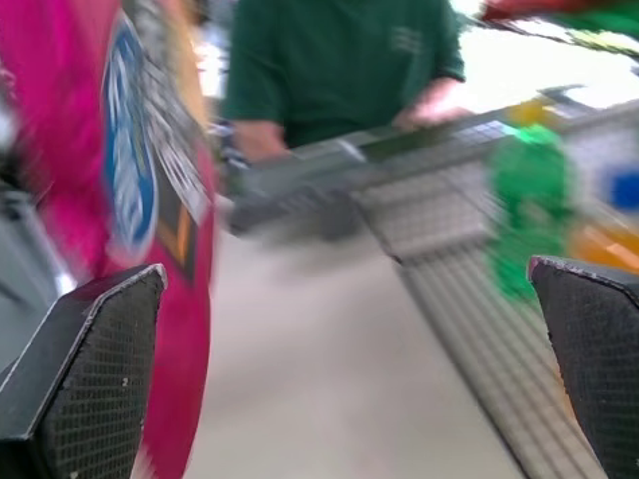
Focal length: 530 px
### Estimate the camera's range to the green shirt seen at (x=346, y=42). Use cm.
Roughly 91.0 cm.

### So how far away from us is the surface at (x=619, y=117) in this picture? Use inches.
It's about 23.6 in away.

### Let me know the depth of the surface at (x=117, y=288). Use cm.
Its depth is about 7.8 cm.

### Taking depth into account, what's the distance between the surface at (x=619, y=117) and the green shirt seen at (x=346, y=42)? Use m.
About 0.466 m apart.

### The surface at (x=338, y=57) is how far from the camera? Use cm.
Estimated at 91.2 cm.

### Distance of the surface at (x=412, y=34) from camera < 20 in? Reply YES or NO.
NO.

